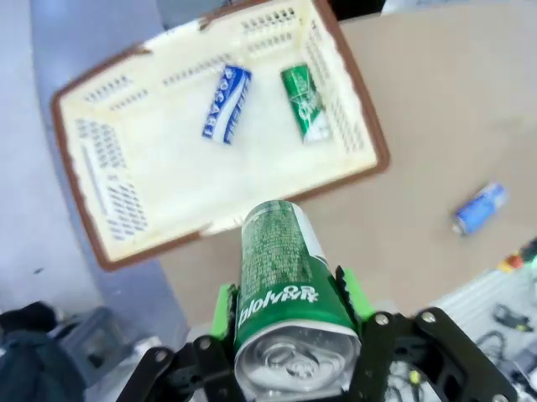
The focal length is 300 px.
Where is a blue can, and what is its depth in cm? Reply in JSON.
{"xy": [225, 104], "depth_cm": 46.8}
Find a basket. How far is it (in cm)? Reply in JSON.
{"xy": [76, 193], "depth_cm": 33.5}
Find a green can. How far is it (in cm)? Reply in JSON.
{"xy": [282, 276], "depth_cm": 12.5}
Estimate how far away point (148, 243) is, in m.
0.484
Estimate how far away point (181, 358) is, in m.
0.099
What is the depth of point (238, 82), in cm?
46.6
